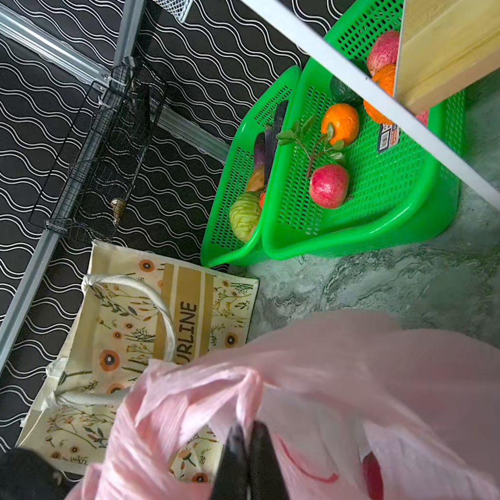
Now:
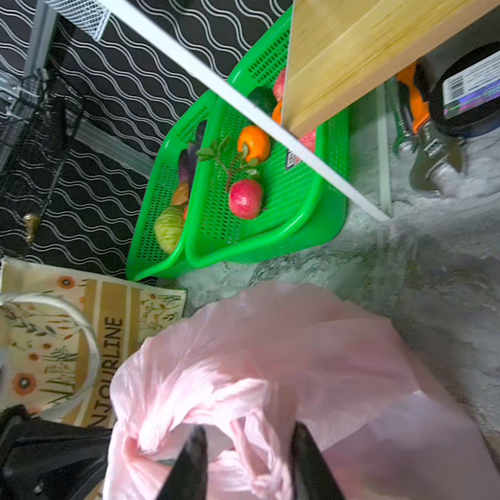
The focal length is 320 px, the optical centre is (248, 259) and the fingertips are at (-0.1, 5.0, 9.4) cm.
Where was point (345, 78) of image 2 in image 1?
[497, 32]
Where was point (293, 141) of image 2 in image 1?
[408, 118]
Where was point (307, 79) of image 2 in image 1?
[434, 39]
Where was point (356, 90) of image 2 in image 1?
out of view
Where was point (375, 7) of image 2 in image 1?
out of view
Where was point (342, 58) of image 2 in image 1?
[491, 6]
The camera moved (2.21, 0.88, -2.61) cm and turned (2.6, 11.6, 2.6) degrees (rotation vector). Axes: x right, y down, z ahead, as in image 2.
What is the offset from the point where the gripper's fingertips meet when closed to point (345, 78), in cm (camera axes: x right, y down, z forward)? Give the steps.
In image 1: (497, 32)
Lens distortion: small
Corrected for the turn = (497, 32) rotated by (-2.6, -11.6, -2.6) degrees = (393, 69)
Parallax in x = 393 - 345 = 48 px
Pixels from centre = 393 - 248 = 145 px
Depth = (focal length × move right - pixels from centre × move ahead) / parallax = (320 × 2.21 - 145 × (-2.61)) / 48 = (707.2 - (-378.45)) / 48 = 1085.65 / 48 = 22.6 cm
Right of the camera ≈ 6.9 cm
Down from the camera ≈ -12.0 cm
From the fingertips = (right, down, depth) - fingertips = (6.9, -12.0, 22.6) - (-0.1, 5.0, 9.4) = (7.0, -17.0, 13.2) cm
Between the fingers? no
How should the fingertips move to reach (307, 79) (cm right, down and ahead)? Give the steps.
In image 1: (434, 39)
Lens distortion: small
Corrected for the turn = (434, 39) rotated by (-2.6, -11.6, -2.6) degrees = (343, 71)
Parallax in x = 343 - 307 = 36 px
Pixels from centre = 343 - 248 = 95 px
Depth = (focal length × move right - pixels from centre × move ahead) / parallax = (320 × 2.21 - 95 × (-2.61)) / 36 = (707.2 - (-247.95)) / 36 = 955.15 / 36 = 26.5 cm
Right of the camera ≈ 4.9 cm
Down from the camera ≈ -14.0 cm
From the fingertips = (right, down, depth) - fingertips = (4.9, -14.0, 26.5) - (-0.1, 5.0, 9.4) = (5.0, -19.0, 17.1) cm
Between the fingers? no
